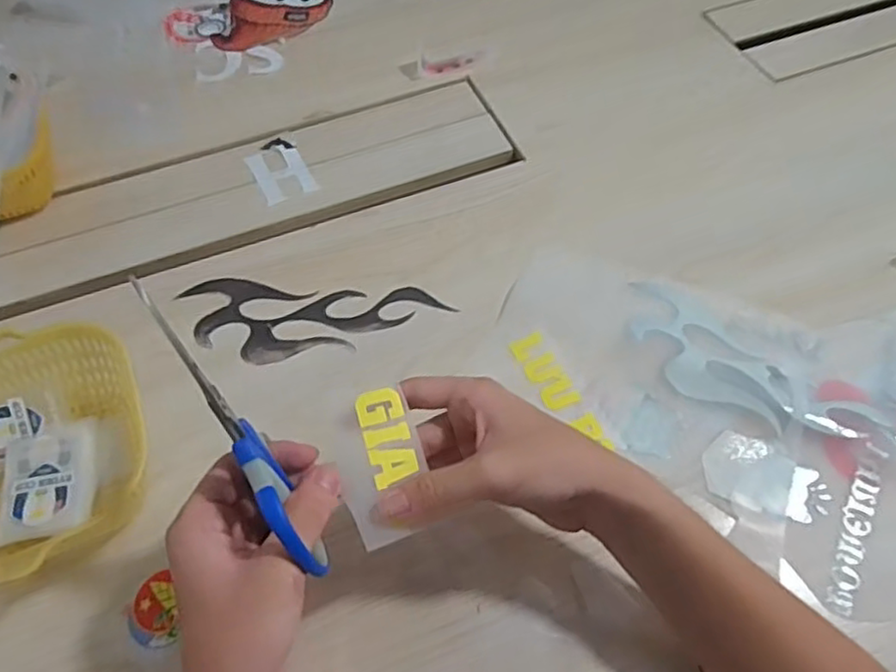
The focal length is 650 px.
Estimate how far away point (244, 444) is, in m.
0.331
